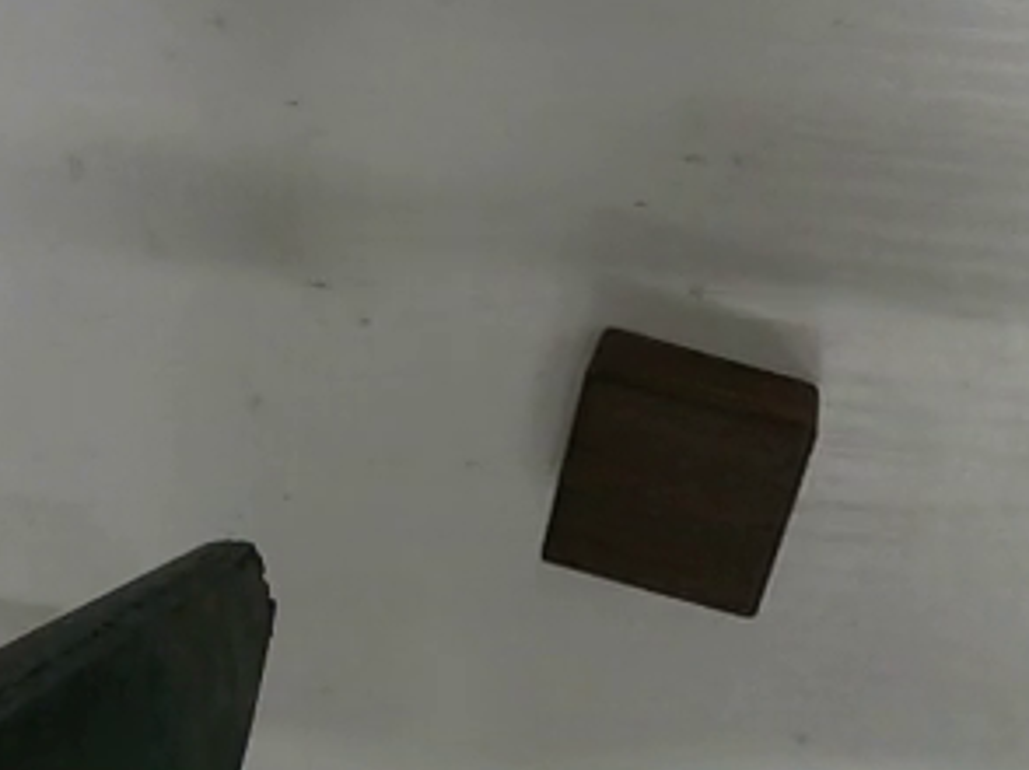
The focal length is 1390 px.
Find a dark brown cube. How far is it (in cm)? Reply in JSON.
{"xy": [684, 460], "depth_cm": 17.3}
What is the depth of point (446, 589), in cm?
20.1
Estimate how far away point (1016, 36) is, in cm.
16.1
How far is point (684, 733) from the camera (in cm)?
20.8
